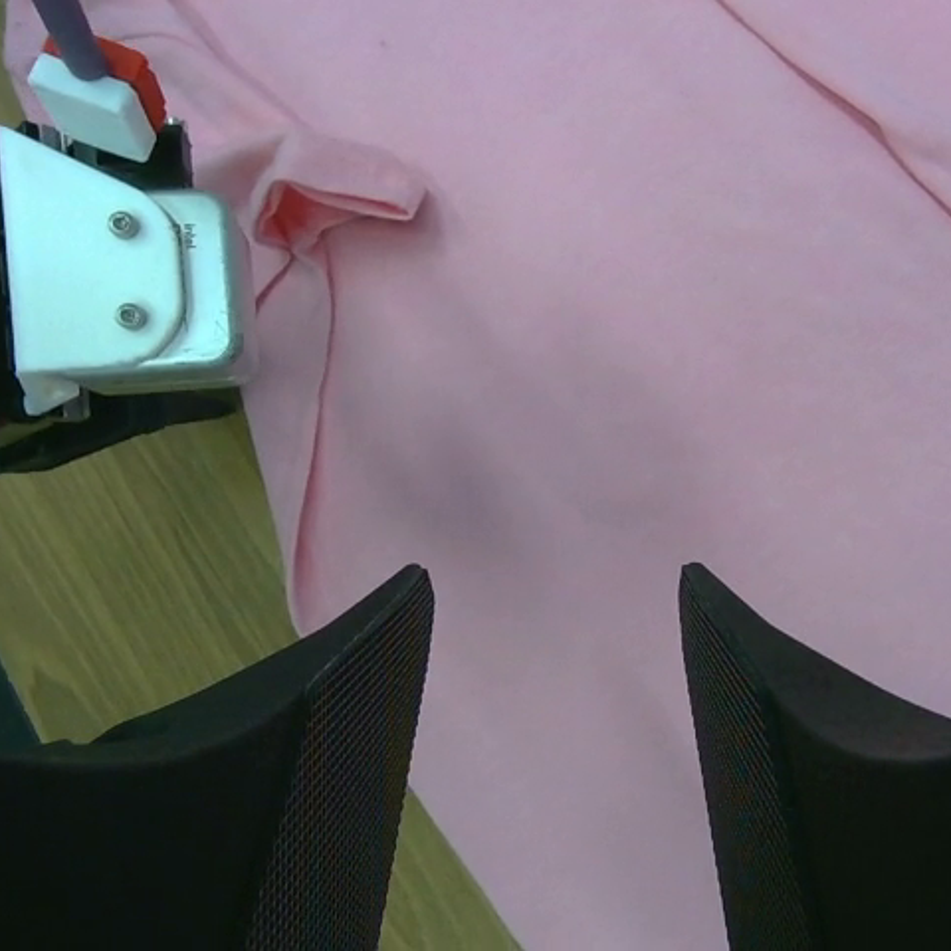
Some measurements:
The distance from the fingertips to the pink cloth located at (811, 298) is 0.178 meters.
